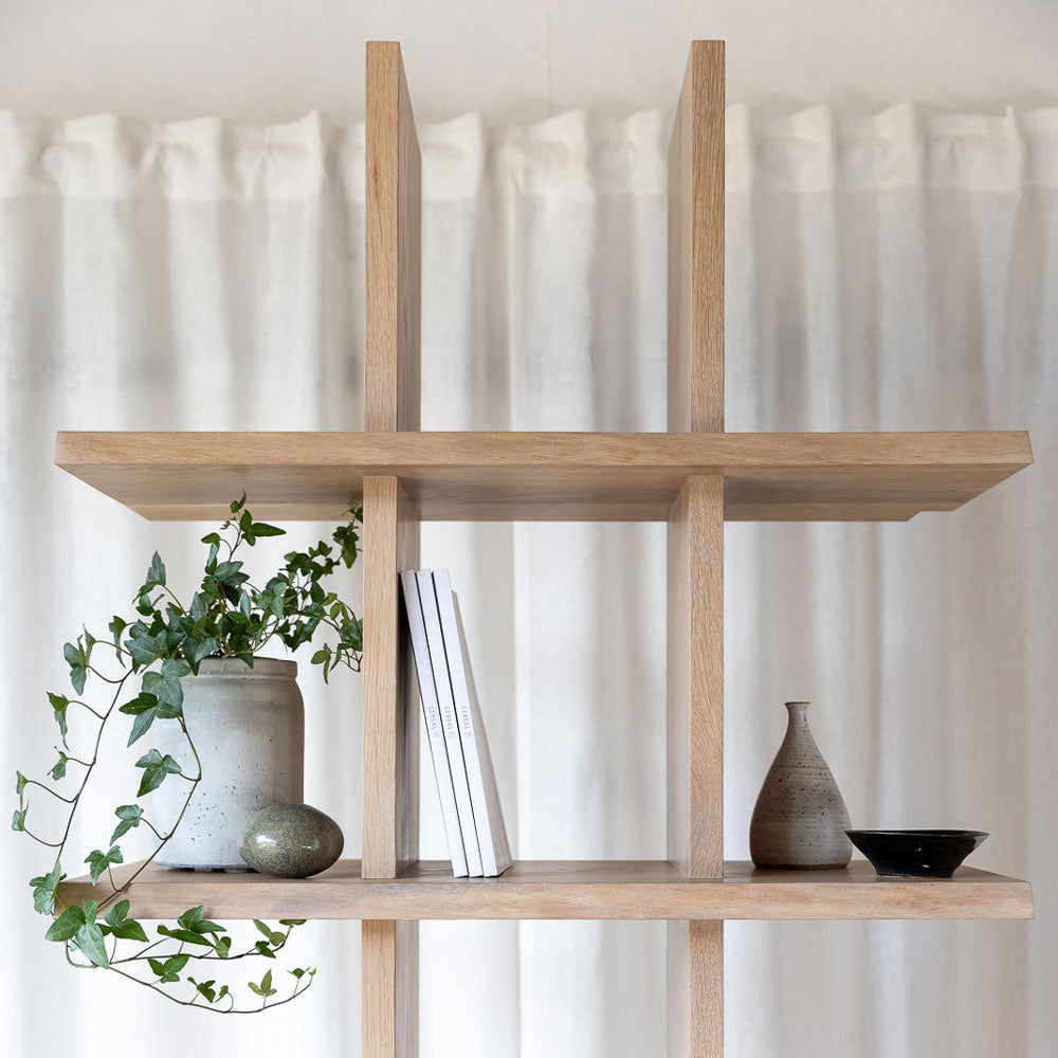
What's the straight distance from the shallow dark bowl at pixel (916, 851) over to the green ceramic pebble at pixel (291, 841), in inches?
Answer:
~20.3 inches
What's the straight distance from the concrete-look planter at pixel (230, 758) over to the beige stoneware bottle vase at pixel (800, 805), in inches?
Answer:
~19.7 inches
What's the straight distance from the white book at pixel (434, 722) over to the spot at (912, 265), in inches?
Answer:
~38.5 inches
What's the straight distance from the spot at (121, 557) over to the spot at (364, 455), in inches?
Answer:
~29.5 inches
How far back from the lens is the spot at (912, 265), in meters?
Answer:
~2.380 meters
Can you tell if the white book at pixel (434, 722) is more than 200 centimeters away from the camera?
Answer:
No
